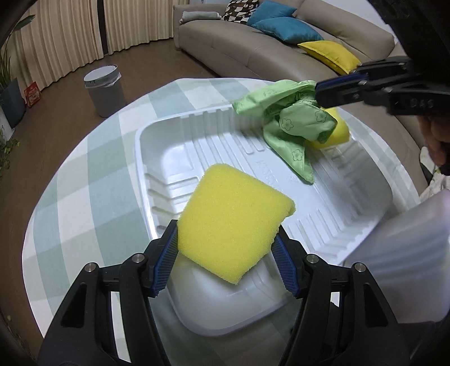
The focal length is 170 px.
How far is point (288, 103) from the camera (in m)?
0.166
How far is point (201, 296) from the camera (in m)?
0.111
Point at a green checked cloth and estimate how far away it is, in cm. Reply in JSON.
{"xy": [92, 169], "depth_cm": 16.1}
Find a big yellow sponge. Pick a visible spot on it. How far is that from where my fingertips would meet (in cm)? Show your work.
Where the fingertips would meet: pixel (223, 225), depth ≈ 13.1 cm
Big yellow sponge: pixel (233, 219), depth ≈ 10.0 cm
Forward = object depth - fingertip depth = 10.0 - 13.1 = -3.1 cm
Right of the fingertips ≈ 0.6 cm
Down from the fingertips ≈ -1.1 cm
Total distance = √(forward² + right² + down²) = √((-3.1)² + 0.6² + (-1.1)²) = 3.3 cm
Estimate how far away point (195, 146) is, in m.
0.188
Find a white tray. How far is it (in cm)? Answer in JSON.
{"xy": [157, 135], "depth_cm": 16.8}
